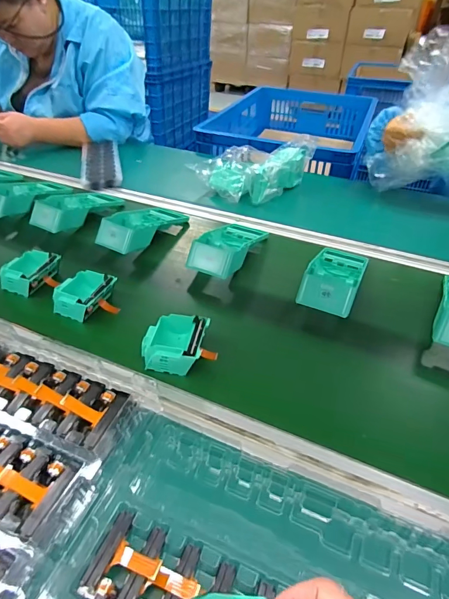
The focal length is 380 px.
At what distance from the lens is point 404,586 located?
0.327m

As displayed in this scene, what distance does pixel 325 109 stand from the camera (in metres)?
1.700

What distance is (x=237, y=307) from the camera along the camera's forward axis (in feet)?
1.972

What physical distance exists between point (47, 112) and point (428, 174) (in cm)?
107.4

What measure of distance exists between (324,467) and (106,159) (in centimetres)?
92.1

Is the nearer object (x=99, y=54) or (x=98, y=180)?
(x=98, y=180)

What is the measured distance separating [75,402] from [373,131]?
871mm

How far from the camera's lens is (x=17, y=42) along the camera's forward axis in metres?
1.132

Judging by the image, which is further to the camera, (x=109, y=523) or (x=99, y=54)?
(x=99, y=54)

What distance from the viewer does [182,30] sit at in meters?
2.071

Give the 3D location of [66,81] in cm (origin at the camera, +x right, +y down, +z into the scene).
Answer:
(-46.2, -63.8, 112.2)

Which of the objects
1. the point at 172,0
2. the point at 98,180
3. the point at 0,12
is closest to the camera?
the point at 98,180

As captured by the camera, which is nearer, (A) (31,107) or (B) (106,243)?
(B) (106,243)

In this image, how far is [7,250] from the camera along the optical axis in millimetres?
792

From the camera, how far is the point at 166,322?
526mm

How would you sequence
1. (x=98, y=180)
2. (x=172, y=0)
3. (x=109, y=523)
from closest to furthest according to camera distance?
(x=109, y=523), (x=98, y=180), (x=172, y=0)

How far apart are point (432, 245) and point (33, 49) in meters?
1.265

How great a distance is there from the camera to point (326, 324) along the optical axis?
23.19 inches

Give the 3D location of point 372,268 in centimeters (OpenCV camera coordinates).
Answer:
(27.5, -5.7, 71.6)

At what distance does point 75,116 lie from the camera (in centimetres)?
113.6

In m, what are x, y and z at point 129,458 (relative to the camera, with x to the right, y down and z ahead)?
(-0.096, 0.161, 0.388)

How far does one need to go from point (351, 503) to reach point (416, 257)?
0.501 meters

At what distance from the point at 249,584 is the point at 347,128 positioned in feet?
5.789
